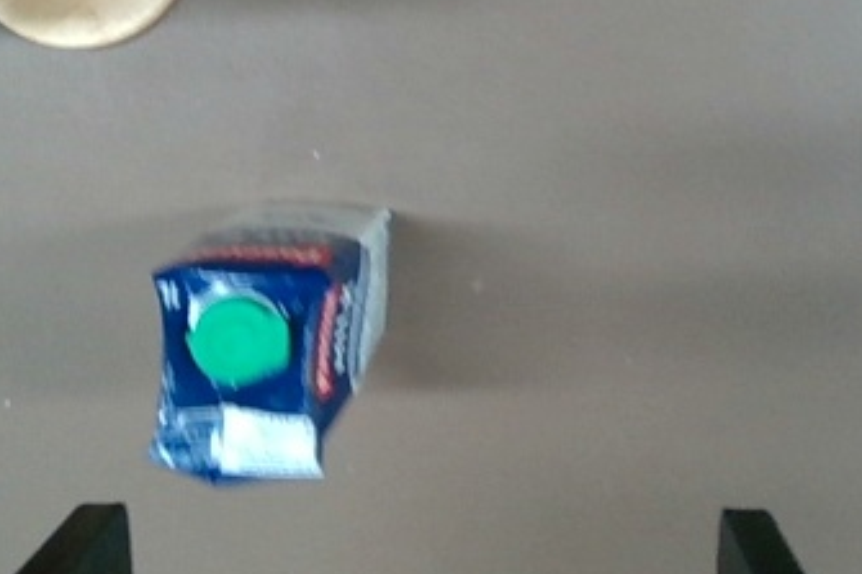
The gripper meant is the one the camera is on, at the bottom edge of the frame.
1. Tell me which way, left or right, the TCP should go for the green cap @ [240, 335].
The green cap @ [240, 335]? left.
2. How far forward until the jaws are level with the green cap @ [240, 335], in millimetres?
The green cap @ [240, 335]: 195 millimetres.
